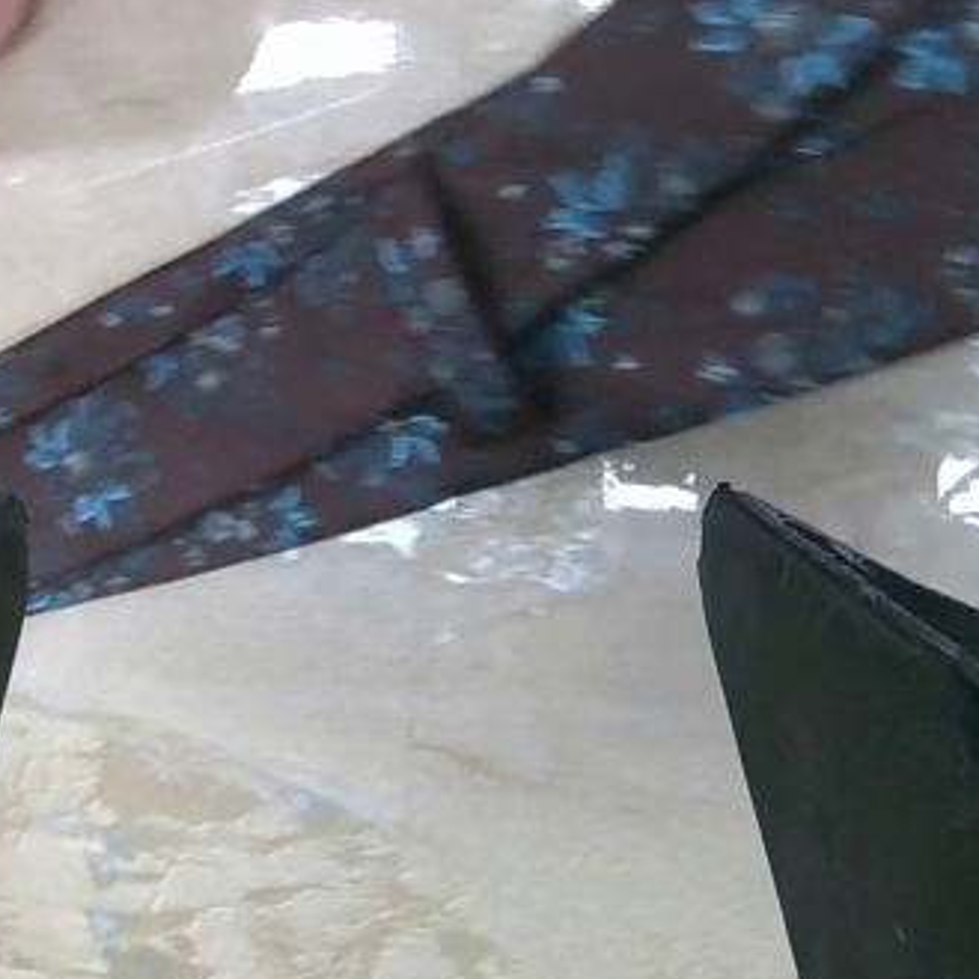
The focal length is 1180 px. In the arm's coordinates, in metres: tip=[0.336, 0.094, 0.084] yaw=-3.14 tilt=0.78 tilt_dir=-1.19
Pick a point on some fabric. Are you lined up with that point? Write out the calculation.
Fabric: at (956, 81)
Spot straight below the gripper: (478, 427)
Offset right in the picture: about 0.072 m
Offset up in the picture: about 0.056 m
Picture right, in the arm's axes = (cos(yaw), sin(yaw)) = (cos(-3.14), sin(-3.14)) = (-1.000, -0.002)
Picture up, in the arm's axes = (-sin(yaw), cos(yaw)) = (0.002, -1.000)
Move = offset right * picture right + offset up * picture up = 0.072 * (-1.000, -0.002) + 0.056 * (0.002, -1.000) = (-0.072, -0.056) m
Target = tip + move = (0.336, 0.094) + (-0.072, -0.056) = (0.264, 0.038) m
Length of the move = sqrt((-0.072)^2 + (-0.056)^2) = 0.091 m
Lined up (within 0.02 m)? 0.091 >= 0.02, so no
